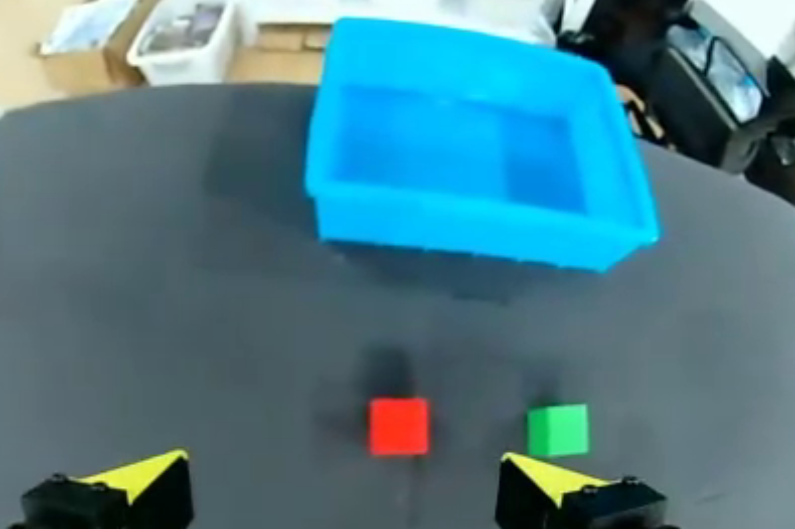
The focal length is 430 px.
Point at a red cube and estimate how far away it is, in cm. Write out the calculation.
Pixel: (399, 419)
Endpoints: (371, 427), (427, 427)
Apparent size = 427 - 371 = 56 px
Real size ≈ 3.1 cm
Distance from the camera = focal length * real size / apparent size = 430 * 3.1 / 56 = 23.8 cm
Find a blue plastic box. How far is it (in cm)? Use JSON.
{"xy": [457, 141], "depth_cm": 31.6}
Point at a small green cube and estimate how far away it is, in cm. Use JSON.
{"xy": [556, 429], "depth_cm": 22.4}
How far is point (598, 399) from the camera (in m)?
0.26
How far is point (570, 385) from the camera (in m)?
0.26
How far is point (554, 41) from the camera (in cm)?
111.6
